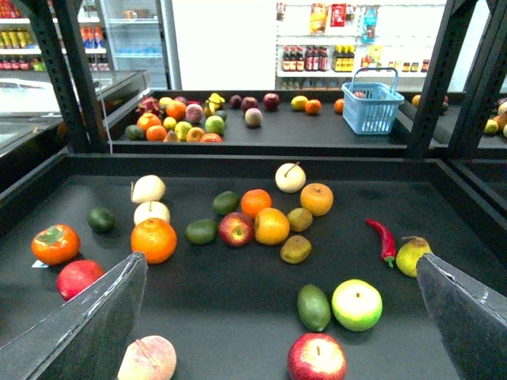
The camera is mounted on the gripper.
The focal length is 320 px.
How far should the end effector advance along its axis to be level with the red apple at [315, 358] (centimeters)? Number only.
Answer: 20.4
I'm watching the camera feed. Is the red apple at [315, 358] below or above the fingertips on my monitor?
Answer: below
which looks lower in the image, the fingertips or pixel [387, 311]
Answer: pixel [387, 311]
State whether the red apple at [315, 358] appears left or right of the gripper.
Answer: right
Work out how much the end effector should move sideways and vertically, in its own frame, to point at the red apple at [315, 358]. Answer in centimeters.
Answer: 8.3 right / 37.3 down
